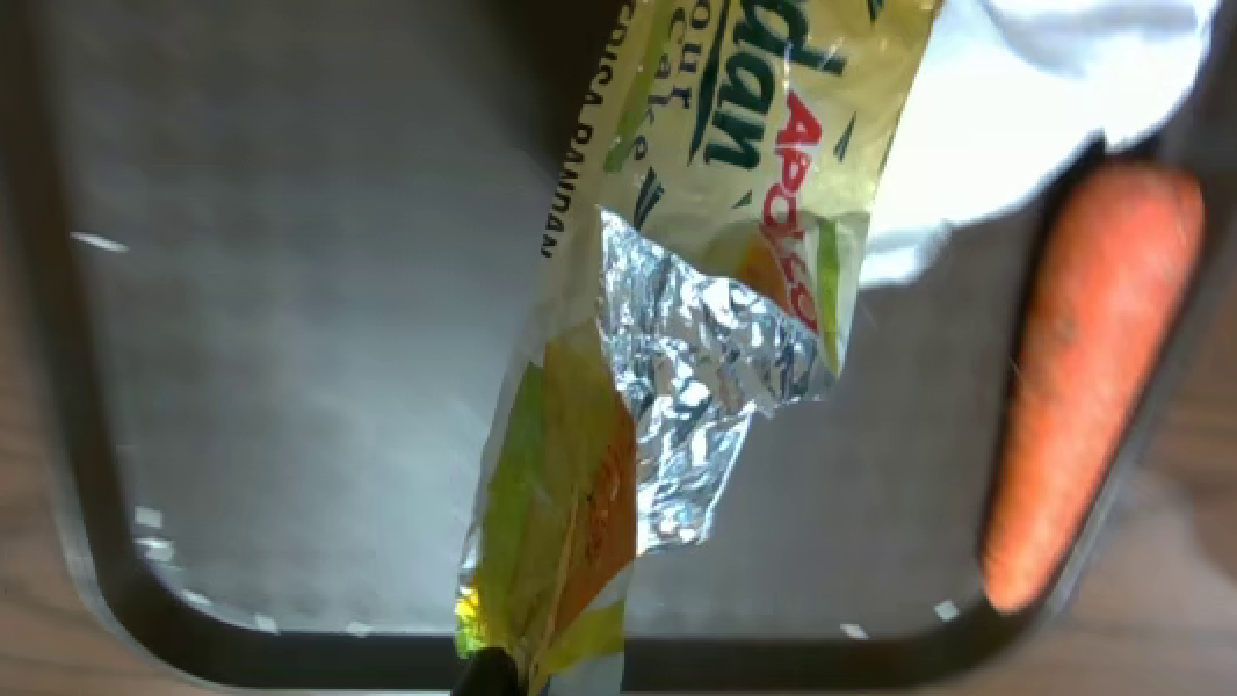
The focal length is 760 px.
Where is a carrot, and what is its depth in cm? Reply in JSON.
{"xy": [1124, 235], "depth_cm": 17.3}
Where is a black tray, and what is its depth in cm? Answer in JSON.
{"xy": [316, 172], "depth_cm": 18.0}
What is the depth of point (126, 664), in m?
0.245
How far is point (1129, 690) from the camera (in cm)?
28.3
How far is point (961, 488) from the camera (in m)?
0.232
